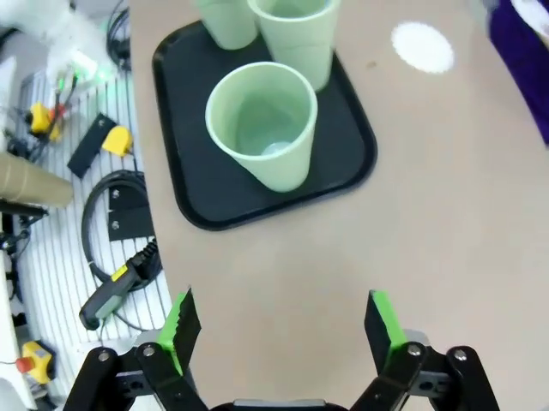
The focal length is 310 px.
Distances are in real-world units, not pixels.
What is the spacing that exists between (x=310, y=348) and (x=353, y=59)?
39.3cm

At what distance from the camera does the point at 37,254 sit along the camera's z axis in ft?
1.927

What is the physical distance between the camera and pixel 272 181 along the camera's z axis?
1.038 ft

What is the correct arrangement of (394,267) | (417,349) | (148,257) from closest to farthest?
(417,349) < (394,267) < (148,257)

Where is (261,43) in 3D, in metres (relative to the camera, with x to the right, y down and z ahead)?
(-0.026, -0.252, 0.412)

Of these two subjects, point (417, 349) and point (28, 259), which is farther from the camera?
point (28, 259)

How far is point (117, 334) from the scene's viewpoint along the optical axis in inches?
21.02

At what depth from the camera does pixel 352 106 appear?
379 millimetres

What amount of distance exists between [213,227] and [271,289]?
4.14 inches

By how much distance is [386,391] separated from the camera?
0.227ft

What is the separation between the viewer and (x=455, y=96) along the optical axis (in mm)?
373

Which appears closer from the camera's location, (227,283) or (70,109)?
(227,283)

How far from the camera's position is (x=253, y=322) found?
0.368 meters

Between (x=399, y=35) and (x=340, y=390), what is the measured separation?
0.506 m

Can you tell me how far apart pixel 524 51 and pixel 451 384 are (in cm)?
67.8

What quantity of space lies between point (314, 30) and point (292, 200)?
19.8 cm

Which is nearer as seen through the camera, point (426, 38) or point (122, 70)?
point (426, 38)

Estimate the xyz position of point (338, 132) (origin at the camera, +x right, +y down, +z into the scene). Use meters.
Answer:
(0.075, -0.103, 0.381)

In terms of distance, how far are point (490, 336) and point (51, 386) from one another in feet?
2.922

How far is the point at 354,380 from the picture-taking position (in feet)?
1.117

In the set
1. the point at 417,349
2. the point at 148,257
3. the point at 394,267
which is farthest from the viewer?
the point at 148,257

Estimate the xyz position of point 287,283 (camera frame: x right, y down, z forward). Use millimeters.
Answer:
(10, 85, 369)

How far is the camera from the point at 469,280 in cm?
33.9
